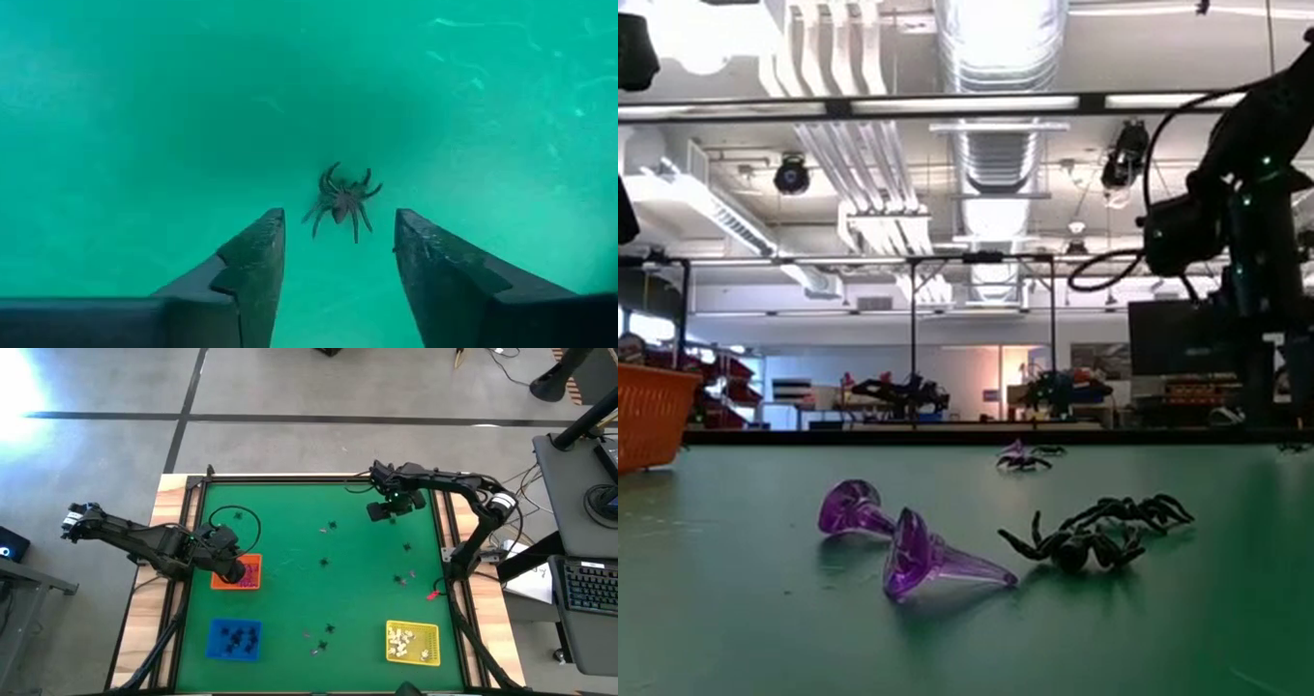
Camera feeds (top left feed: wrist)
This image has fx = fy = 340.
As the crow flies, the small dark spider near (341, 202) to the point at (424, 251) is 5.8 centimeters.
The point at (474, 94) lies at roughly 12.6 centimeters from the camera.
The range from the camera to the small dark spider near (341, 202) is 13.9 centimeters.
